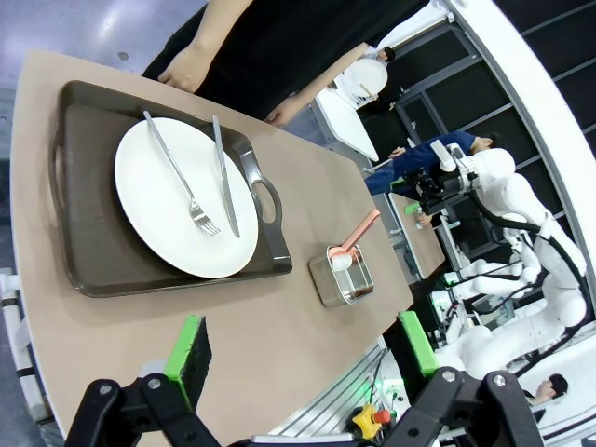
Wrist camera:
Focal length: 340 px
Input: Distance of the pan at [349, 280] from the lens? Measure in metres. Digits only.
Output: 0.800
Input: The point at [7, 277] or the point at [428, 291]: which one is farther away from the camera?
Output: point at [428, 291]
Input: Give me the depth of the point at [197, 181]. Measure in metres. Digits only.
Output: 0.493
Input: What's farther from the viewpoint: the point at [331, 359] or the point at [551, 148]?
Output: point at [551, 148]
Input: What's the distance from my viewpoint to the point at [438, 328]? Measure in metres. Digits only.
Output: 1.920
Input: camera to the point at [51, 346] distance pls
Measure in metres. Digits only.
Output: 0.244
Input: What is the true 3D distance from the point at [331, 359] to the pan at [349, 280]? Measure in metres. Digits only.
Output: 0.237
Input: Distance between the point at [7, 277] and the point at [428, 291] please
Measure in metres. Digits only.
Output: 2.239
